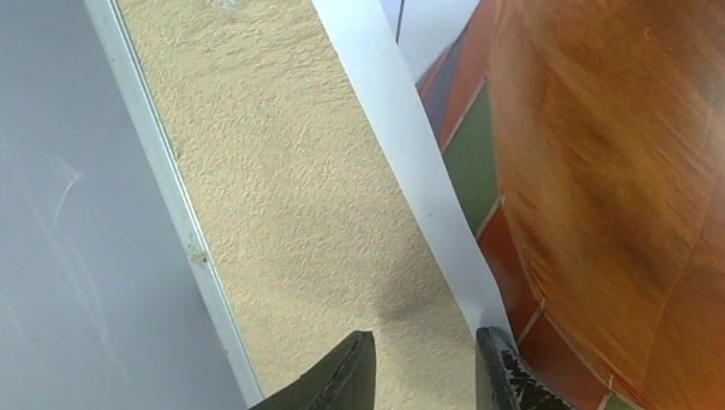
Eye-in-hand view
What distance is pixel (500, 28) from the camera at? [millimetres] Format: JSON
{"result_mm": 112}

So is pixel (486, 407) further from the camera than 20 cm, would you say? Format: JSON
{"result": false}

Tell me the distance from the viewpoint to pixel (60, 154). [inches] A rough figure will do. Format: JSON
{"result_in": 8}

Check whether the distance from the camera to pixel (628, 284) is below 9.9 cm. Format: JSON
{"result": false}

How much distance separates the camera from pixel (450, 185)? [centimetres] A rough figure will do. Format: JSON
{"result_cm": 13}

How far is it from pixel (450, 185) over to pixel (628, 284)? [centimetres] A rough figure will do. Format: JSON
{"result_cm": 5}

